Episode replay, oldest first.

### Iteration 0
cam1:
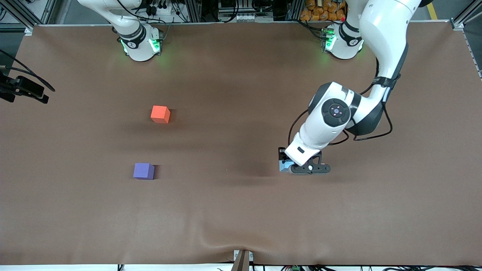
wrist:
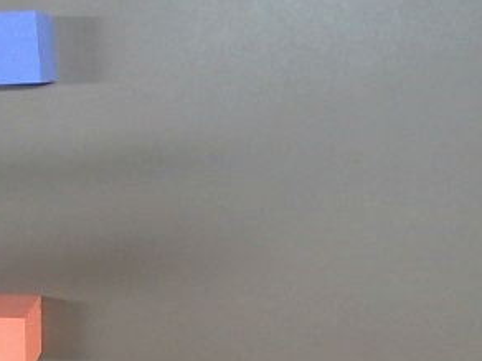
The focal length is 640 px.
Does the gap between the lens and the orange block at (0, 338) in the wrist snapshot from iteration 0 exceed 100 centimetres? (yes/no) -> No

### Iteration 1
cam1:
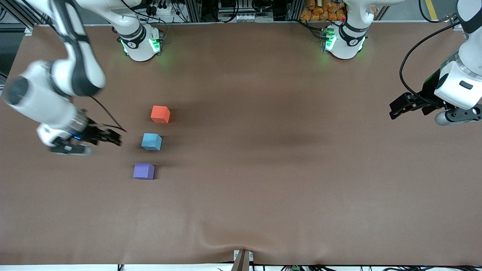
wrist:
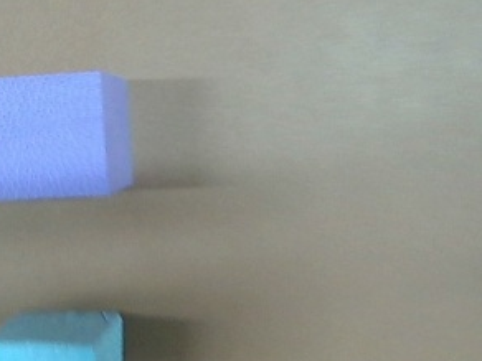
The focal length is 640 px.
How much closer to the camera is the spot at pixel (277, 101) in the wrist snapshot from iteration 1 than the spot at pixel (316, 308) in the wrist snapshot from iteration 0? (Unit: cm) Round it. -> 28
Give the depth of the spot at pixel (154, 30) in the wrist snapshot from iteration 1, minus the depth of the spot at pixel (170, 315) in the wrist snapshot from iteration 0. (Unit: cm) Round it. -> -28
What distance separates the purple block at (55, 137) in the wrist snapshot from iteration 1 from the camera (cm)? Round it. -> 30
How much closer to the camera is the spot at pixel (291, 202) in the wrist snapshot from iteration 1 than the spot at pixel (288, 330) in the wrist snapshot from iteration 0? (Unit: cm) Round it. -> 28
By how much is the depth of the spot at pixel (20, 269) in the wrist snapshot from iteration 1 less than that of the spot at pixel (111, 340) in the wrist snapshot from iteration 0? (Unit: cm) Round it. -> 26
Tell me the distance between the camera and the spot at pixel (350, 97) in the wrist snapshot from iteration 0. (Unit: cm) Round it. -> 60
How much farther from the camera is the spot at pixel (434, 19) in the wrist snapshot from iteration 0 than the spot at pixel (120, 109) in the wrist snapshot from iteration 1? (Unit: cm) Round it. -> 25
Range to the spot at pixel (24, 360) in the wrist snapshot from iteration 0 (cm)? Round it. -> 57
